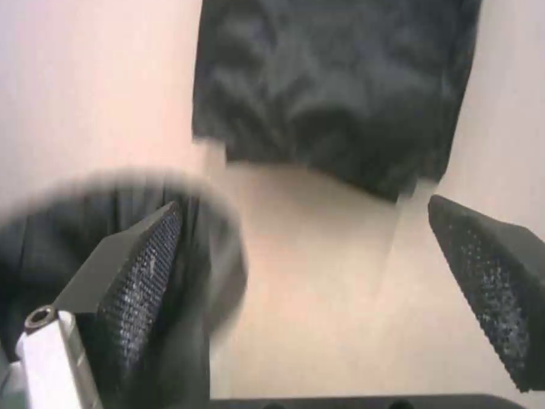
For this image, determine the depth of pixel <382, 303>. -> Roughly 44.0 cm
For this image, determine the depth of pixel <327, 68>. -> Roughly 35.3 cm
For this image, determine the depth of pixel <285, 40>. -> Roughly 36.6 cm
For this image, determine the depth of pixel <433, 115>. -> Roughly 33.2 cm
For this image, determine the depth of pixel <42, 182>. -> Roughly 62.2 cm
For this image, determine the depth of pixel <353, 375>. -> Roughly 47.4 cm
